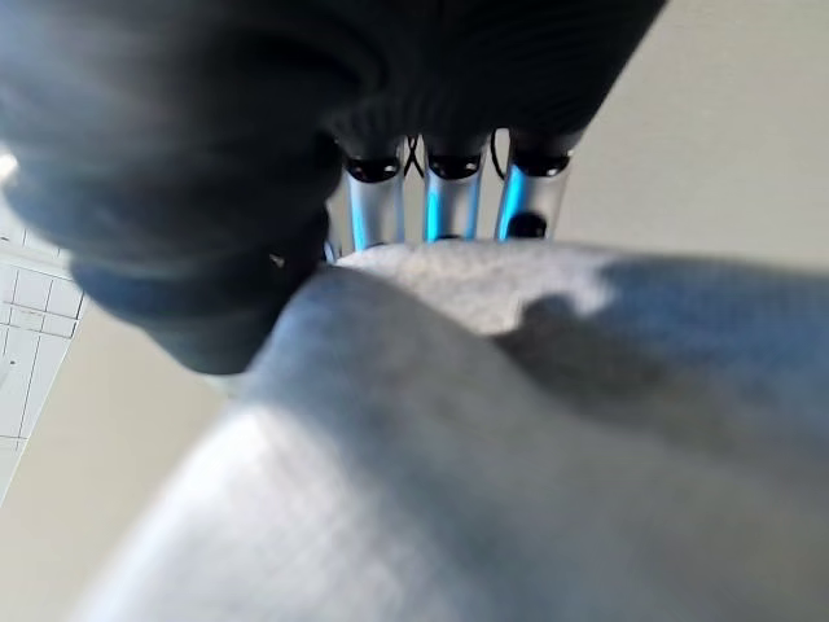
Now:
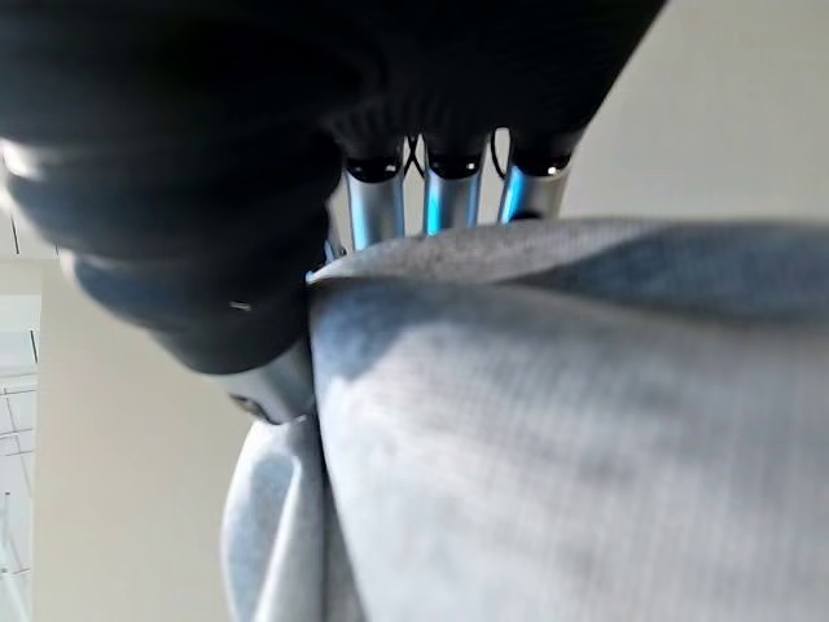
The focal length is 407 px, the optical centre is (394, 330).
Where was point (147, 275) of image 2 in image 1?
on the gripper
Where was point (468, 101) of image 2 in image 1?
on the gripper
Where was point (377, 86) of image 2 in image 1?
on the gripper
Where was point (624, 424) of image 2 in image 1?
out of view
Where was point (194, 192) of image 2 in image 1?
on the gripper
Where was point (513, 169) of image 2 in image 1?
on the gripper
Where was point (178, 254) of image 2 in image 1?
on the gripper
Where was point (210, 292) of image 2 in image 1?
on the gripper
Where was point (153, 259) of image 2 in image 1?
on the gripper
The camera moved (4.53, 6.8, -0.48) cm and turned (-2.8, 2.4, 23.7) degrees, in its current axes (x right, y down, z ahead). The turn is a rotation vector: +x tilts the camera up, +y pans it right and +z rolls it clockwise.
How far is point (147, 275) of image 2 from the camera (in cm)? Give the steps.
Same point in image 1: it moves with the camera, so can't triangulate
Depth by eye ~ 6.2 cm
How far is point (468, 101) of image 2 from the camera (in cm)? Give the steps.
Same point in image 1: it moves with the camera, so can't triangulate
Depth by eye ~ 7.1 cm
